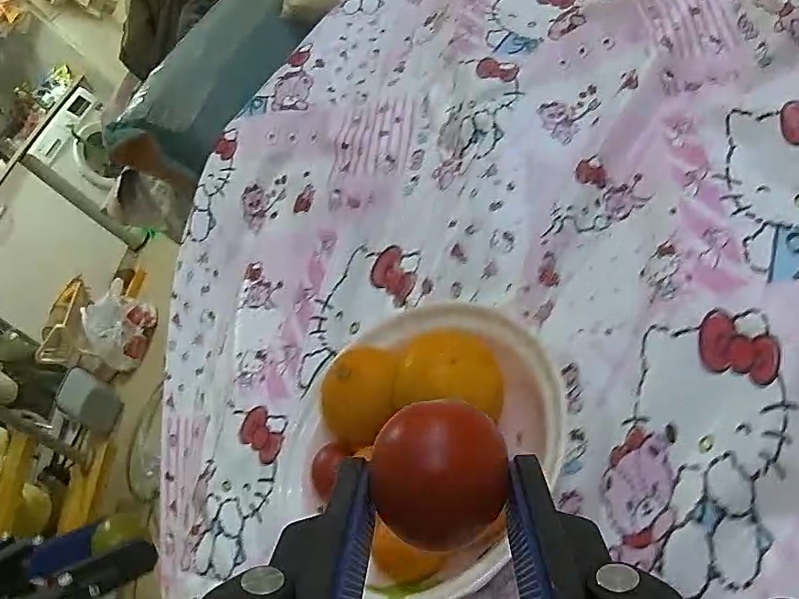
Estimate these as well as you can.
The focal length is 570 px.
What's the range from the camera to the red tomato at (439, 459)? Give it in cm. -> 11.1cm.
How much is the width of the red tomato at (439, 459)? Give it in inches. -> 1.1in.
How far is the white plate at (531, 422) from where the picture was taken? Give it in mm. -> 303mm.
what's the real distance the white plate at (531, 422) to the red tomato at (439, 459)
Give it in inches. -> 7.9in.
